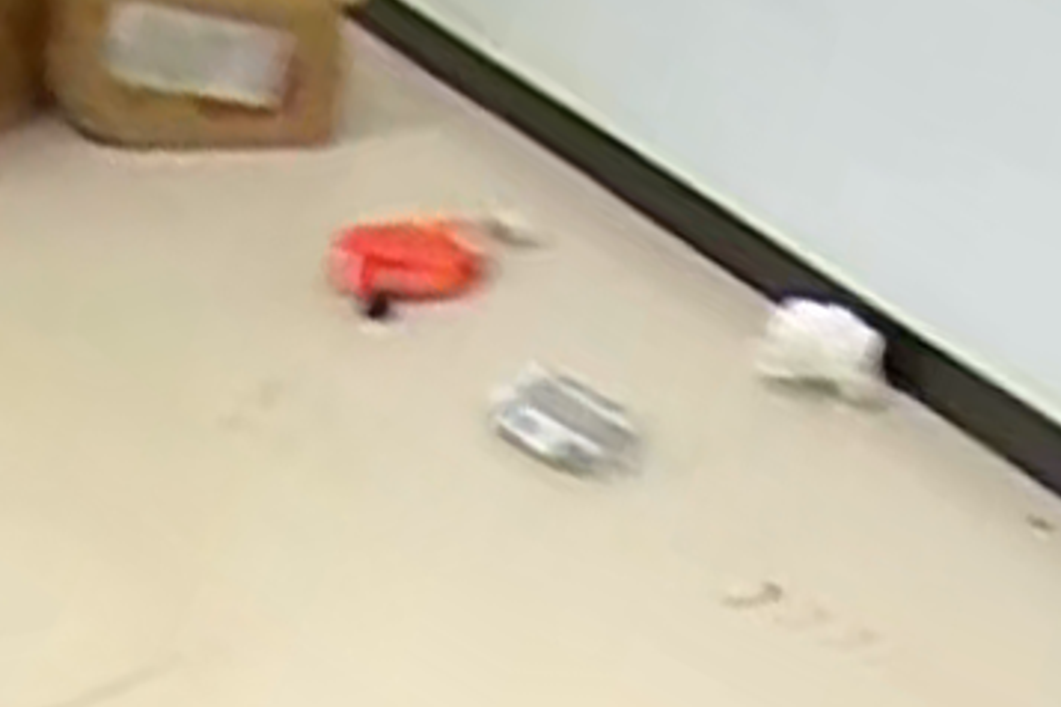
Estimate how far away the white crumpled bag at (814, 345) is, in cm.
150.8
